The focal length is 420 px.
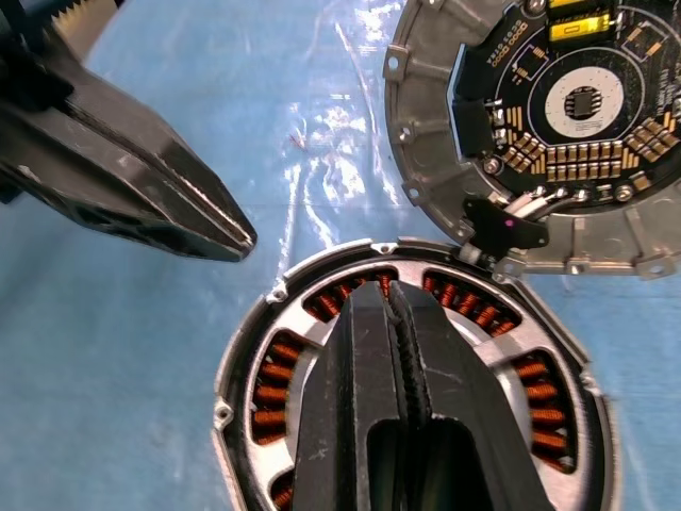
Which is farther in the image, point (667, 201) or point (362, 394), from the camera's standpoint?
point (667, 201)

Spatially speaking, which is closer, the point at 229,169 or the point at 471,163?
the point at 471,163

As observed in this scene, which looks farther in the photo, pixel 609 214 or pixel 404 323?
pixel 609 214

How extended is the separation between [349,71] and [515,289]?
0.529ft

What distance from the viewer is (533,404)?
0.11m

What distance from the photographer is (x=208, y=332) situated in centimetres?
13.9

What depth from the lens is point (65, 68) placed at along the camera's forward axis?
101 millimetres

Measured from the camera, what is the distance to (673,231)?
0.324 feet

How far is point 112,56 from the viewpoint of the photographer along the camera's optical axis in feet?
0.77

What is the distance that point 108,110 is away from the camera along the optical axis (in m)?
0.10

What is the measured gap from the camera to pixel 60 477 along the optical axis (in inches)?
4.49

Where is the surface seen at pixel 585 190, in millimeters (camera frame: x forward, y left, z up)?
(104, -63, 17)

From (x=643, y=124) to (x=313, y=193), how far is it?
0.12 metres

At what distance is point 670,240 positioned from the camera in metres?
0.10

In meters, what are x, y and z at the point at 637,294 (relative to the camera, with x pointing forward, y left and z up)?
(0.153, -0.112, -0.014)

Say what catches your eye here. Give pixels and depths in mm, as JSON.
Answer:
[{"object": "lid", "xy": [553, 118], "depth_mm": 100}]

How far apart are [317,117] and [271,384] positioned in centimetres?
14.1

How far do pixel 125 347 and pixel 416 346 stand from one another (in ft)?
0.35
